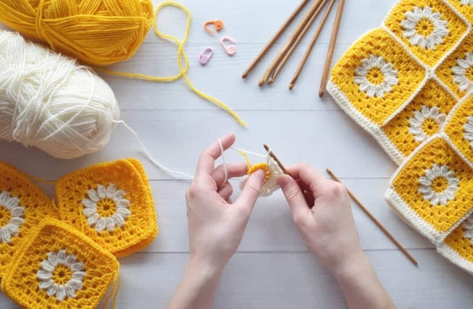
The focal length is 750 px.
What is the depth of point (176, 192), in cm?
86.4
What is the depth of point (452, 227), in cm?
84.2
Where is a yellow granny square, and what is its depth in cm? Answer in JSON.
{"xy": [110, 205], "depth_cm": 85.3}
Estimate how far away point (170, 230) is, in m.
0.857
